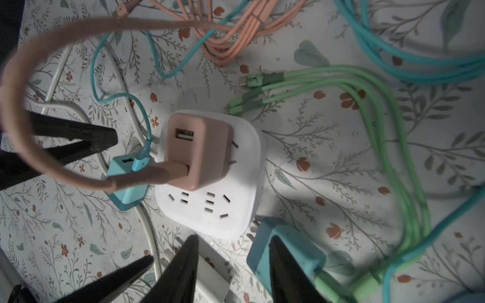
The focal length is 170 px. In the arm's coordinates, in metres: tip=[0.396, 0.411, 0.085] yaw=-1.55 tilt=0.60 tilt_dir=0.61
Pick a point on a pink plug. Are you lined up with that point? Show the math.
Pink plug: pixel (200, 152)
Spot straight below the gripper: (251, 217)
Error right in the picture: about -0.016 m
Error up in the picture: about 0.048 m
Picture right, in the arm's axes = (cos(yaw), sin(yaw)) = (cos(-1.55), sin(-1.55)) = (0.021, -1.000)
Picture up, in the arm's axes = (-sin(yaw), cos(yaw)) = (1.000, 0.021)
Move = error right * picture right + error up * picture up = -0.016 * (0.021, -1.000) + 0.048 * (1.000, 0.021) = (0.048, 0.017) m
Target = tip + move = (0.396, 0.411) + (0.048, 0.017) = (0.444, 0.428) m
Length of the move = sqrt(0.048^2 + 0.017^2) = 0.051 m
Lined up (within 0.02 m)? 0.051 >= 0.02, so no
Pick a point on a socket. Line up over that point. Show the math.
Socket: pixel (210, 210)
Spot straight below the gripper: (251, 217)
Error right in the picture: about -0.035 m
Error up in the picture: about 0.003 m
Picture right, in the arm's axes = (cos(yaw), sin(yaw)) = (cos(-1.55), sin(-1.55)) = (0.021, -1.000)
Picture up, in the arm's axes = (-sin(yaw), cos(yaw)) = (1.000, 0.021)
Move = error right * picture right + error up * picture up = -0.035 * (0.021, -1.000) + 0.003 * (1.000, 0.021) = (0.002, 0.035) m
Target = tip + move = (0.396, 0.411) + (0.002, 0.035) = (0.398, 0.446) m
Length of the move = sqrt(0.002^2 + 0.035^2) = 0.035 m
Lined up already (within 0.02 m)? 0.035 >= 0.02, so no
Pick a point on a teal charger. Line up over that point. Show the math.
Teal charger: pixel (300, 248)
Spot straight below the gripper: (251, 217)
Error right in the picture: about 0.036 m
Error up in the picture: about -0.014 m
Picture right, in the arm's axes = (cos(yaw), sin(yaw)) = (cos(-1.55), sin(-1.55)) = (0.021, -1.000)
Picture up, in the arm's axes = (-sin(yaw), cos(yaw)) = (1.000, 0.021)
Move = error right * picture right + error up * picture up = 0.036 * (0.021, -1.000) + (-0.014) * (1.000, 0.021) = (-0.013, -0.036) m
Target = tip + move = (0.396, 0.411) + (-0.013, -0.036) = (0.383, 0.375) m
Length of the move = sqrt((-0.013)^2 + (-0.036)^2) = 0.038 m
Lined up already (within 0.02 m)? 0.038 >= 0.02, so no
